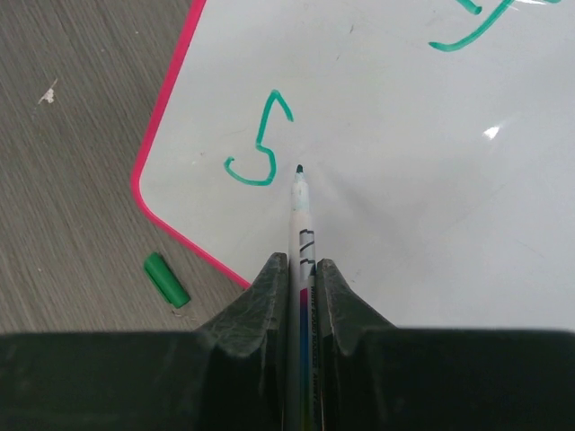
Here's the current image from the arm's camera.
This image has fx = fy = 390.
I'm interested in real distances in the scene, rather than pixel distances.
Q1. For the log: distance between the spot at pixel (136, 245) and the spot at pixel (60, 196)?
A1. It comes to 6.5cm.

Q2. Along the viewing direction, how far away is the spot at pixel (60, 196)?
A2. 28.8cm.

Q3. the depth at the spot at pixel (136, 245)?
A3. Somewhere near 28.7cm.

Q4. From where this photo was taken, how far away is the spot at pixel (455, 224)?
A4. Its depth is about 18.4cm.

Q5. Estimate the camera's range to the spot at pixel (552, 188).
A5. Around 15.9cm.

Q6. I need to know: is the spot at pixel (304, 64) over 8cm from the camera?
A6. Yes

